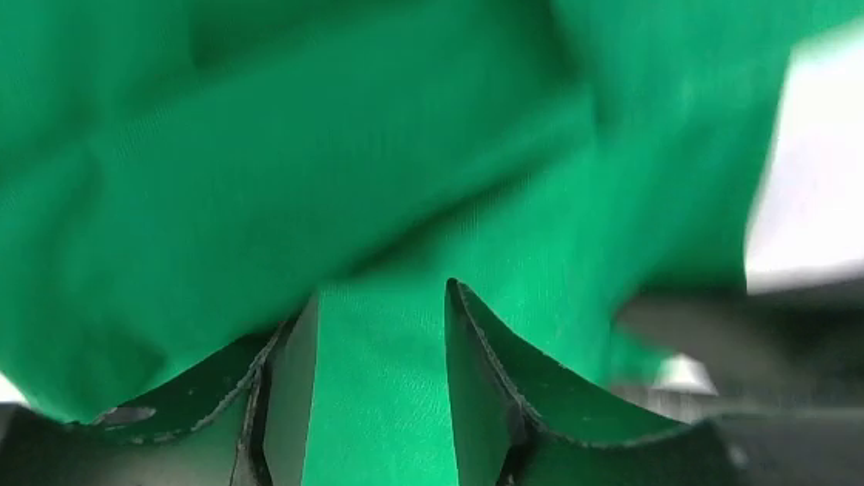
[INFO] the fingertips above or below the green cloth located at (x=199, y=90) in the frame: below
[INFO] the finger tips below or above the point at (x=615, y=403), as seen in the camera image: above
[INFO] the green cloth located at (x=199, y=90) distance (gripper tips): 64 mm
